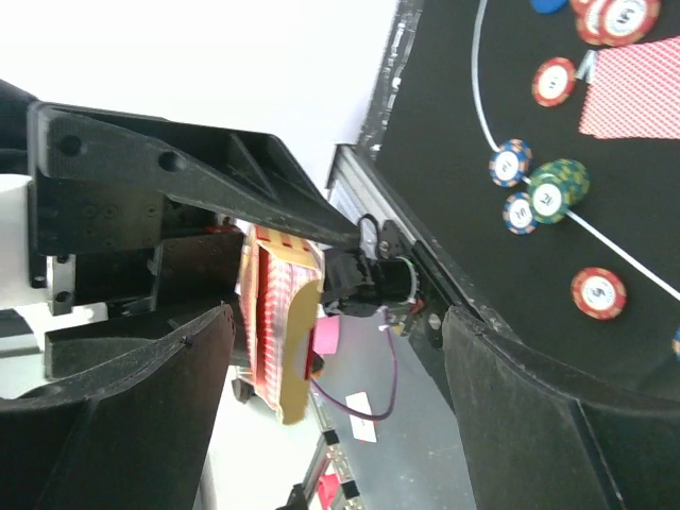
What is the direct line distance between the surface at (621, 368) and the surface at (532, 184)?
16.5 centimeters
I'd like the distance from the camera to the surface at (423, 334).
56.4 centimeters
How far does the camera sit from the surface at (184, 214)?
20.1 centimeters
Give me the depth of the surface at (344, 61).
65.7 centimeters
